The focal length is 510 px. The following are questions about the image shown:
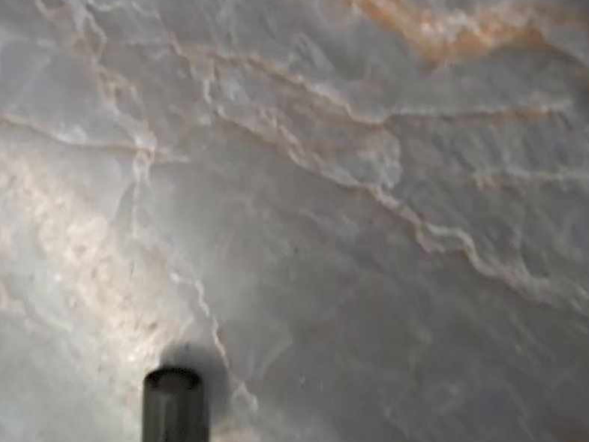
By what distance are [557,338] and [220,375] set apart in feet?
0.23

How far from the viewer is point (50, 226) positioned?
10.5 centimetres

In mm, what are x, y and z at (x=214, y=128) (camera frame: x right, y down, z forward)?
(-16, -17, 102)

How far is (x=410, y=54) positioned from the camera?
10.0 centimetres

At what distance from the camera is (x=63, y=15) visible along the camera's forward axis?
0.10 metres

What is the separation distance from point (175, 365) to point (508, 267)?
7.2 cm

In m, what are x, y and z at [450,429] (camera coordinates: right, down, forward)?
(0.033, 0.043, 0.112)

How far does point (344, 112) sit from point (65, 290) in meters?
0.07

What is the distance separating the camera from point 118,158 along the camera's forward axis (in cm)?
10.2

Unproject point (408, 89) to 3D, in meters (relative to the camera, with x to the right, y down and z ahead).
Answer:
(0.020, -0.022, 0.101)

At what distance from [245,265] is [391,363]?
3.7 cm

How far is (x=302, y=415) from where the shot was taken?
0.11 meters

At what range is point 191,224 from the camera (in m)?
0.10

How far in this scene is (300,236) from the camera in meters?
0.10

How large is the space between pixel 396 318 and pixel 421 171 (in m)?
0.03

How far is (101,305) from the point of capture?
0.11 metres

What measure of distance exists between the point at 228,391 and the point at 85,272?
0.133 feet

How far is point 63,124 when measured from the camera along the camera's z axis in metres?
0.10
